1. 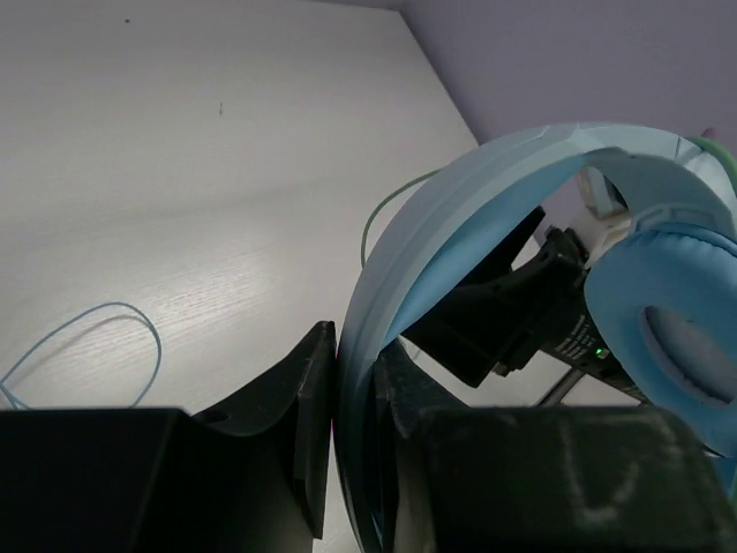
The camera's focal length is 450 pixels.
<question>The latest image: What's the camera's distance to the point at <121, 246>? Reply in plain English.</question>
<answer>The point at <121, 246> is at a depth of 41.0 centimeters.</answer>
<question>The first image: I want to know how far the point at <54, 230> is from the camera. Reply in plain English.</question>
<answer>The point at <54, 230> lies at roughly 38.6 centimeters from the camera.</answer>
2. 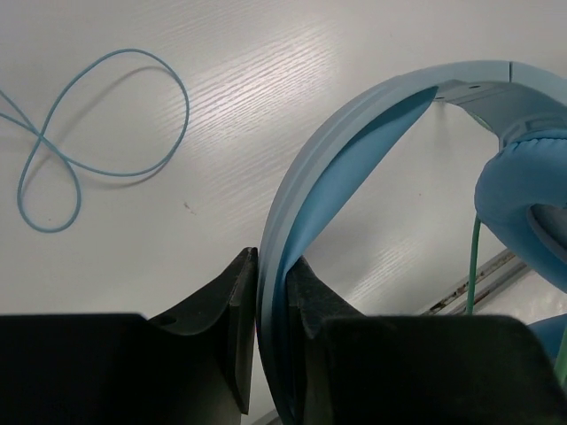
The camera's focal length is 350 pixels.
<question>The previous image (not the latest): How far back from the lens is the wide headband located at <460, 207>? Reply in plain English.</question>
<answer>From the lens, the wide headband located at <460, 207> is about 11.0 centimeters away.</answer>
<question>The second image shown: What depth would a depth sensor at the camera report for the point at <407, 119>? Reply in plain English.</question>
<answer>The distance from the camera to the point at <407, 119> comes out to 12.0 centimeters.</answer>
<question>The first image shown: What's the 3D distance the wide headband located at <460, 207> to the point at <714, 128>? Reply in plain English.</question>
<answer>Straight-line distance, the wide headband located at <460, 207> to the point at <714, 128>: 66.5 centimeters.</answer>
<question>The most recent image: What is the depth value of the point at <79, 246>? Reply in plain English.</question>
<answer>Looking through the camera, the point at <79, 246> is about 27.0 centimeters away.</answer>
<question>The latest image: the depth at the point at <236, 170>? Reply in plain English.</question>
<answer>The point at <236, 170> lies at roughly 29.6 centimeters from the camera.</answer>
